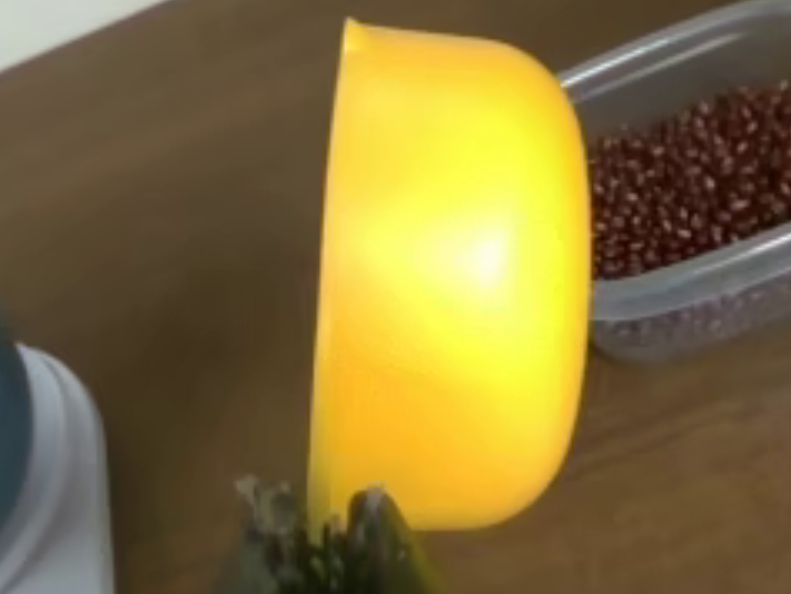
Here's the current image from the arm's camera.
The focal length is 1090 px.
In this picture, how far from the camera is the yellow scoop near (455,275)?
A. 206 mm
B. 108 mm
B
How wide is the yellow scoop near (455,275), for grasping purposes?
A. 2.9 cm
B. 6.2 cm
A
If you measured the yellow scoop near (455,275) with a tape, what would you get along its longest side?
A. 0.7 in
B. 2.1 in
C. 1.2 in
B
